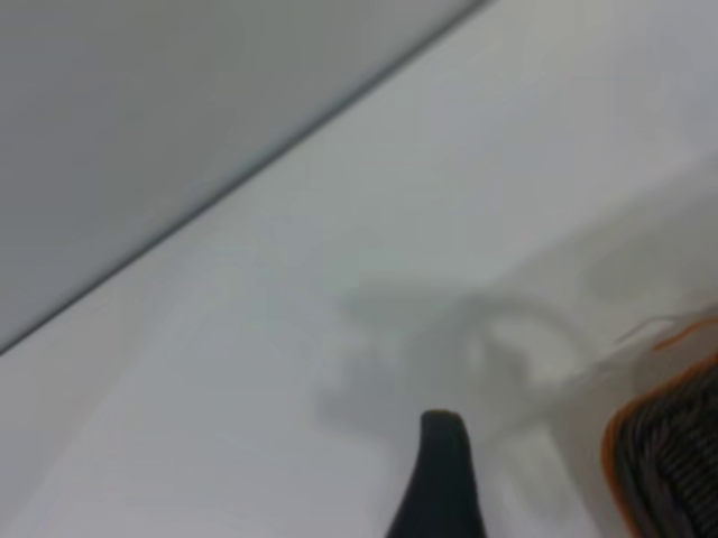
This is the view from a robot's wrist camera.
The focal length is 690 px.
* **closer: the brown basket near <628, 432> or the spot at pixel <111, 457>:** brown basket near <628, 432>
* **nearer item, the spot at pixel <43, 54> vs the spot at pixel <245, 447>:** spot at pixel <43, 54>
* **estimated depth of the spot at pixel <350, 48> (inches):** 19
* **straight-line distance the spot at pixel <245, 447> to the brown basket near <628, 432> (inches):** 11
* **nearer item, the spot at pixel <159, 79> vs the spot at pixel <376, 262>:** spot at pixel <159, 79>
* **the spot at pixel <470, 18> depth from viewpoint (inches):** 21
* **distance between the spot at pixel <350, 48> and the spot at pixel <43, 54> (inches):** 9
